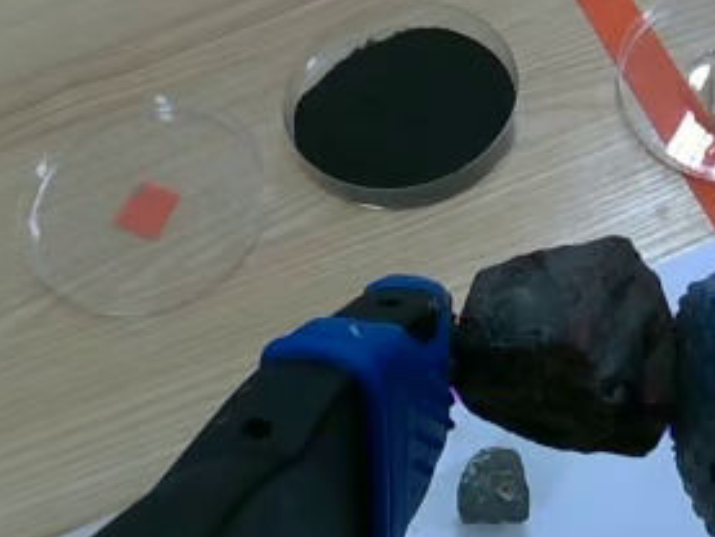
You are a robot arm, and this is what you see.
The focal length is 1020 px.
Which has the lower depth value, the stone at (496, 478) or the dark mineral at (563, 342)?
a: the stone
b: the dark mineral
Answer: b
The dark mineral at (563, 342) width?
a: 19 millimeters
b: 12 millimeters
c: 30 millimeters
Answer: c
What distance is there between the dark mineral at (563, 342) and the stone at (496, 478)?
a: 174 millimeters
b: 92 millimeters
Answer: a
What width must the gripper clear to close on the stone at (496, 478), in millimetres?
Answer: 19 millimeters
